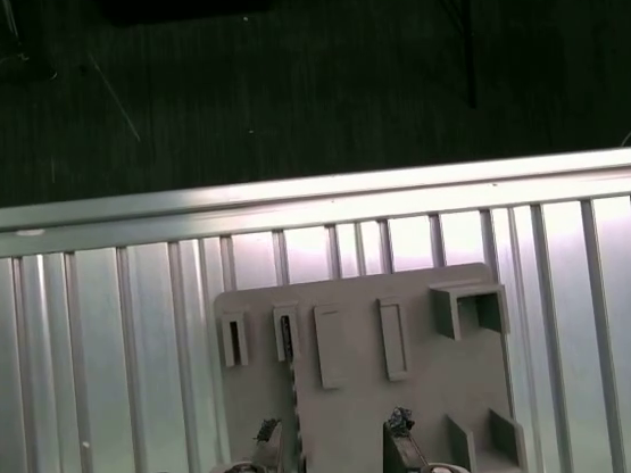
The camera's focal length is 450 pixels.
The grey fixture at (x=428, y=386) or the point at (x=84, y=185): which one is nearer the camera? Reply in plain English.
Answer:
The grey fixture at (x=428, y=386).
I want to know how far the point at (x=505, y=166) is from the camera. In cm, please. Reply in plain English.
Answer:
35 cm or so.
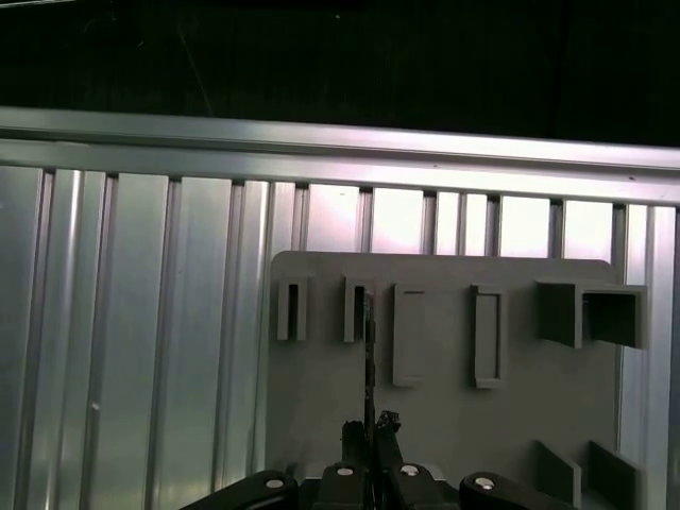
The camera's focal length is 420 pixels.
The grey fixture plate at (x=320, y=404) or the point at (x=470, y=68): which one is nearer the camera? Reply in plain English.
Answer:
The grey fixture plate at (x=320, y=404).
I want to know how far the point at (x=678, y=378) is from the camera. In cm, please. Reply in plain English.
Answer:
26 cm or so.
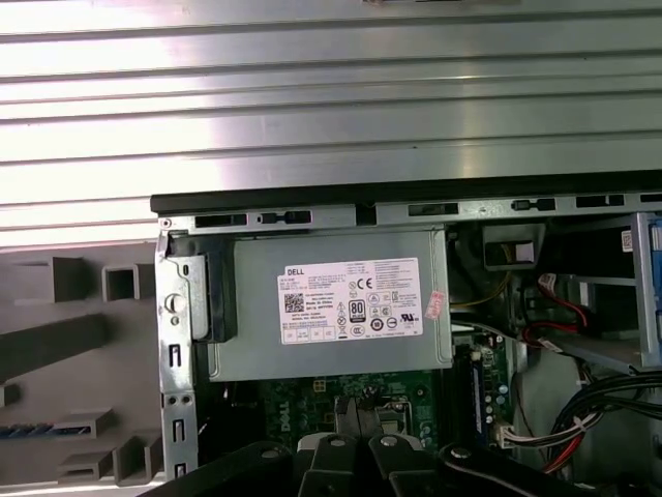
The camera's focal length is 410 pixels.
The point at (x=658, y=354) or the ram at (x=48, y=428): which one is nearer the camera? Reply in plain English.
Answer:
The point at (x=658, y=354).
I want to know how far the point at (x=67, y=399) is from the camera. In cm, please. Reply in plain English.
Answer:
37 cm or so.
